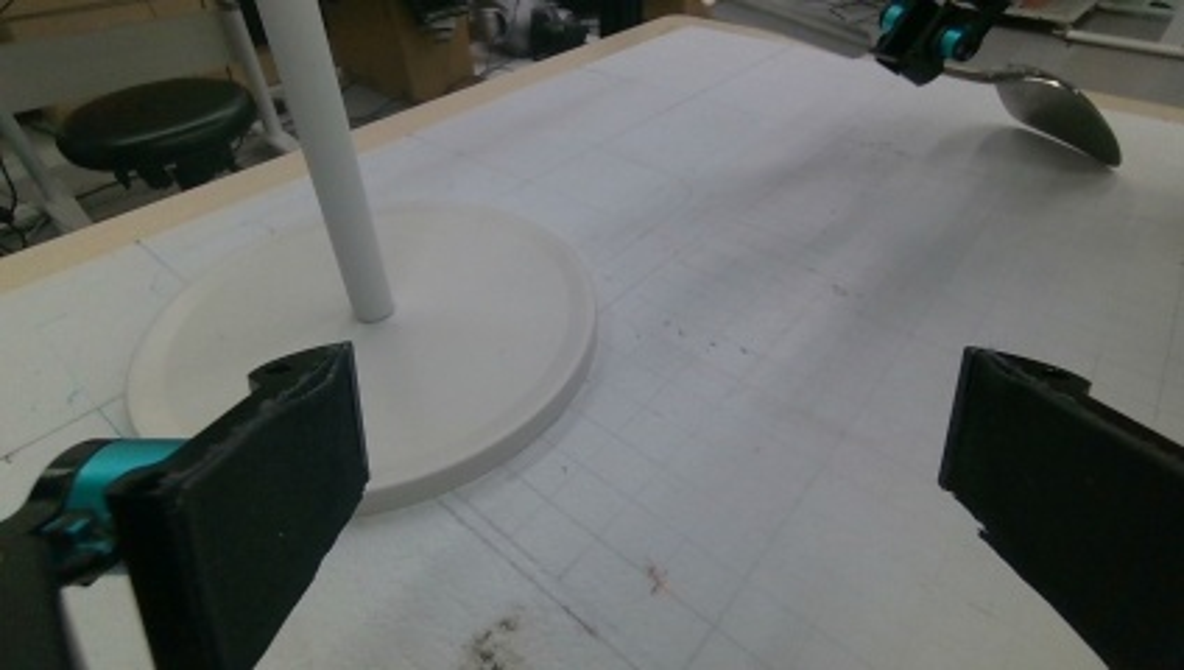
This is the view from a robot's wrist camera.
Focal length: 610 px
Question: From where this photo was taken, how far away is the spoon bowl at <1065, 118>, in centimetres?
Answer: 42.1 cm

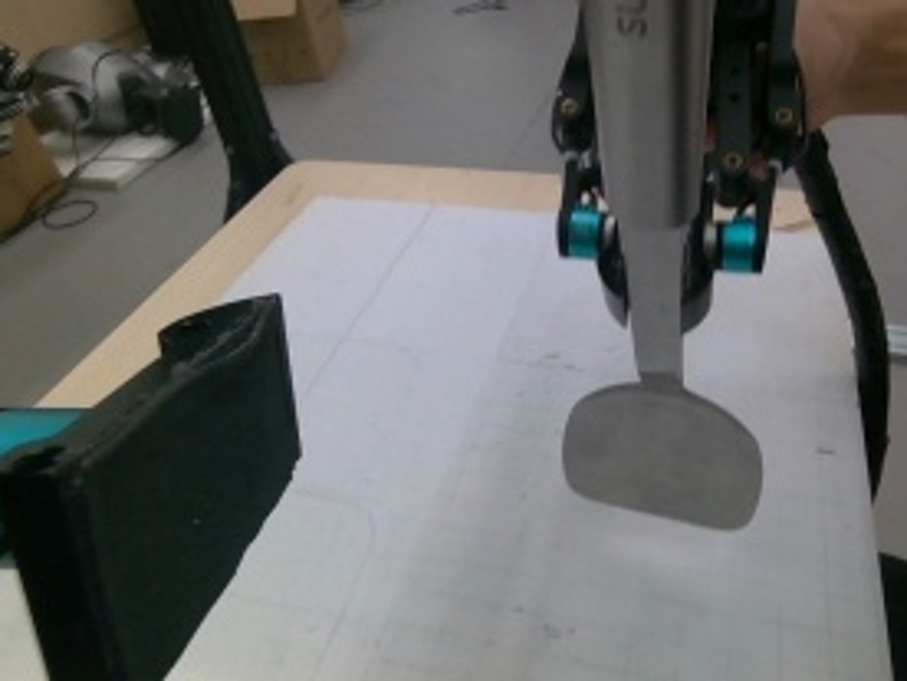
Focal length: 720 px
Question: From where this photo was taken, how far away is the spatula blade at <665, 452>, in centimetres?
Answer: 31.0 cm

